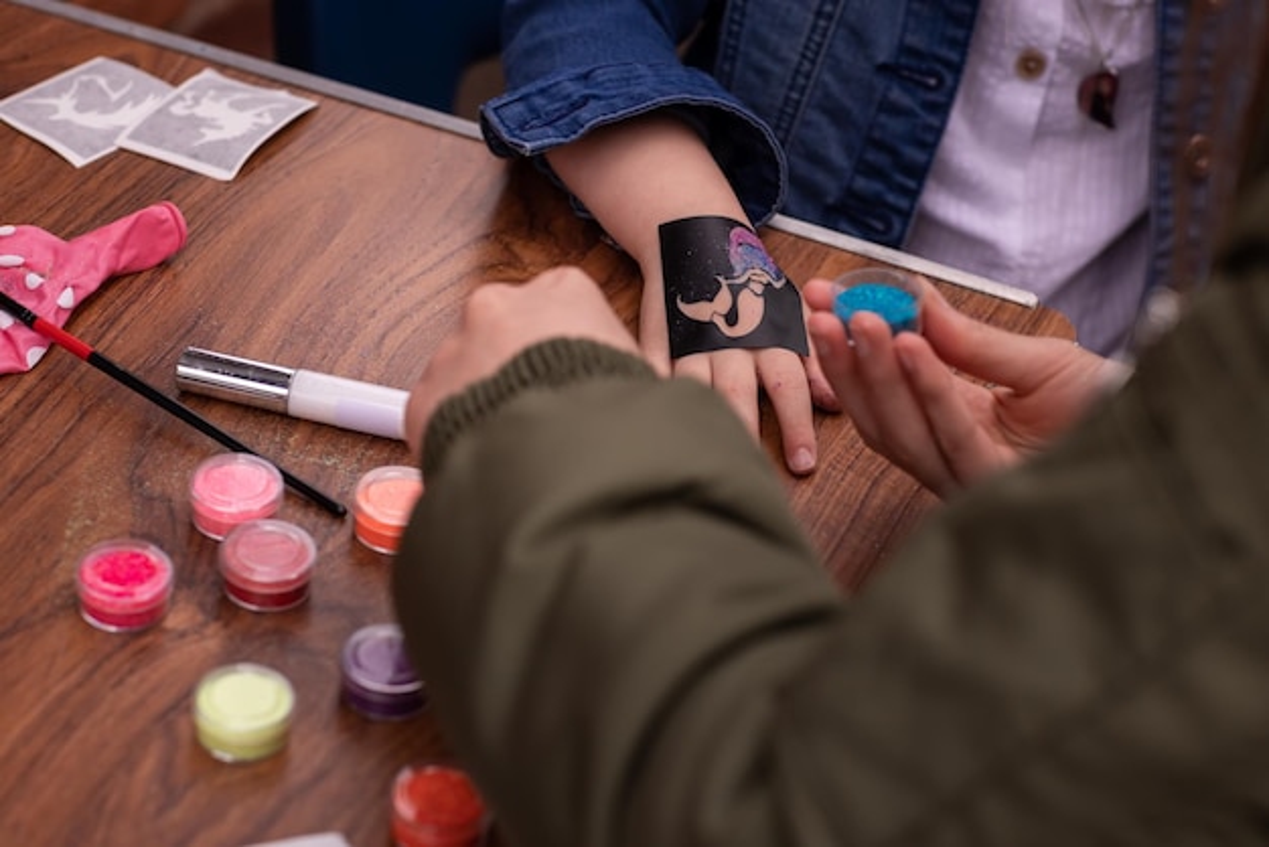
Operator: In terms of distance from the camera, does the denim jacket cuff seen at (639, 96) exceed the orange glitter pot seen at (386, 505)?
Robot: yes
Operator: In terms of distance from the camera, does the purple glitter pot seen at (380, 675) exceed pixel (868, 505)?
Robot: no
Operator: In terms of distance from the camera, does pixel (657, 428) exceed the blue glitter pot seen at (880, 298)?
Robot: no
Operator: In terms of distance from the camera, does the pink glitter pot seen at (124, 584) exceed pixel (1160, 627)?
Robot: yes
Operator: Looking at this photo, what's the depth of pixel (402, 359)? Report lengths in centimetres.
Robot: 84.9 centimetres
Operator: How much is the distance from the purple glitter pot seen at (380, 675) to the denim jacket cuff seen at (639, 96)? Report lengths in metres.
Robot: 0.326 metres
